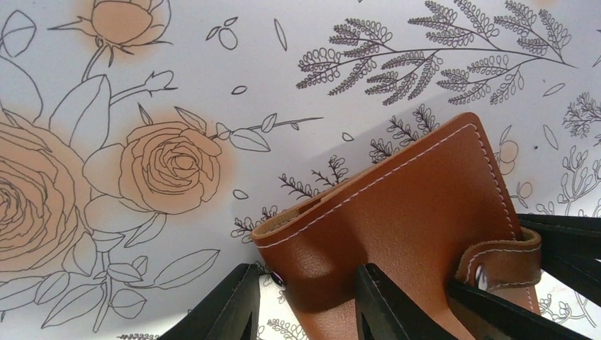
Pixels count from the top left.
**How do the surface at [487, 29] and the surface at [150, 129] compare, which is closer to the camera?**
the surface at [150, 129]

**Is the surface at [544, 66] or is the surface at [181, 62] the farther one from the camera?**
the surface at [544, 66]

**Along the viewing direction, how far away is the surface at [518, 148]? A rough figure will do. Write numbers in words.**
twelve centimetres

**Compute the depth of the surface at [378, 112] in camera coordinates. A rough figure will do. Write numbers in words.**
ten centimetres

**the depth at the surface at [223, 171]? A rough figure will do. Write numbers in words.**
nine centimetres

